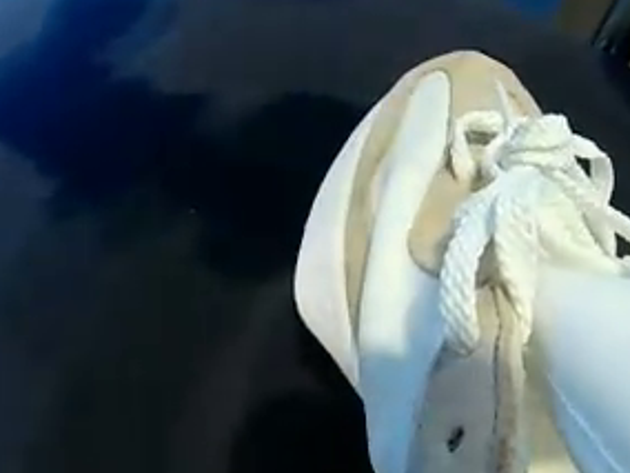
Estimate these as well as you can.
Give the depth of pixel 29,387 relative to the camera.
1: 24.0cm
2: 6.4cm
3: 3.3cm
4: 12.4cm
1: 24.0cm
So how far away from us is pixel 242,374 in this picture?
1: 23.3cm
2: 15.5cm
1: 23.3cm
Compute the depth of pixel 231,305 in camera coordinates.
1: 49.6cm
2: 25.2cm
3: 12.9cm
2: 25.2cm
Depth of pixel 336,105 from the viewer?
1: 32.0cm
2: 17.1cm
1: 32.0cm
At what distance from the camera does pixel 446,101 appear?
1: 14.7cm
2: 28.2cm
1: 14.7cm
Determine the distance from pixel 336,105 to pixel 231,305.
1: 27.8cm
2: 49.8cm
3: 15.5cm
3: 15.5cm
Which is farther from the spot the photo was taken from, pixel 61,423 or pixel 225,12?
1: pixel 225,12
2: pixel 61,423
1: pixel 225,12
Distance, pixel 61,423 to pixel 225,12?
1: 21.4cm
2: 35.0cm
2: 35.0cm
